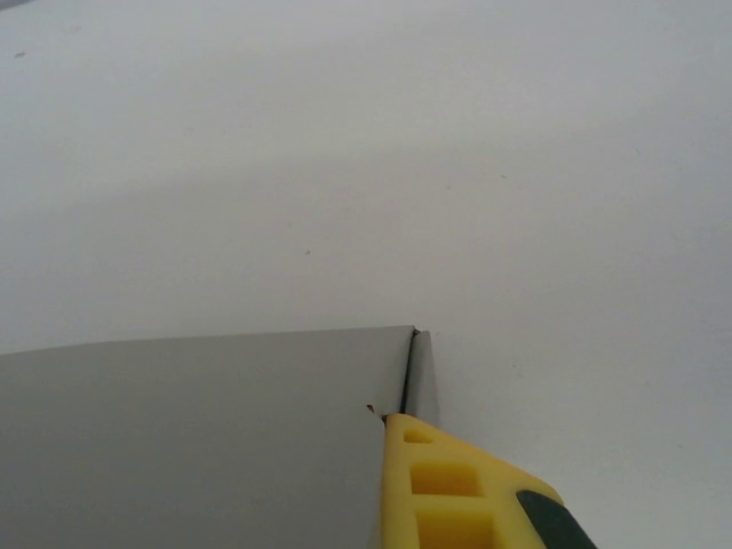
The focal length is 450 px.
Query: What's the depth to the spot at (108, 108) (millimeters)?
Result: Roughly 270 millimeters.
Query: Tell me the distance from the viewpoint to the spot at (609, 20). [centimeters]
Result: Roughly 22.1 centimeters.
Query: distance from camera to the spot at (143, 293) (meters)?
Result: Approximately 0.222 meters.
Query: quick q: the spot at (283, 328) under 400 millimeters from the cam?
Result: Yes
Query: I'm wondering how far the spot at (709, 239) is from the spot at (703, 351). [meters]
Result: 0.046 meters or so.
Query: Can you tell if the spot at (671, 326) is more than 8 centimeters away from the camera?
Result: Yes
